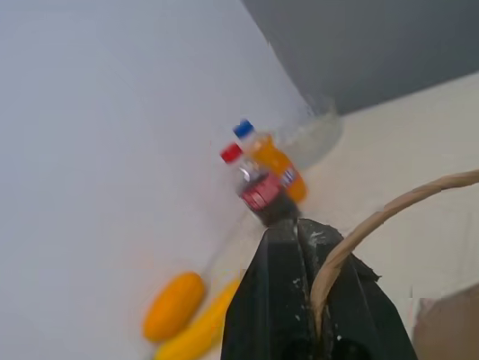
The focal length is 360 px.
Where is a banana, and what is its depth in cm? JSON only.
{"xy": [177, 352], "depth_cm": 44.4}
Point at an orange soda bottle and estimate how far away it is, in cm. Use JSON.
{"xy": [257, 145], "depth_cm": 53.4}
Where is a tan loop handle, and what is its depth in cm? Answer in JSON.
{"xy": [325, 275], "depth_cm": 6.5}
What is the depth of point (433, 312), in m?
0.296
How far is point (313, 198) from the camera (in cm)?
56.8
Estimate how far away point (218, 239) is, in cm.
62.5
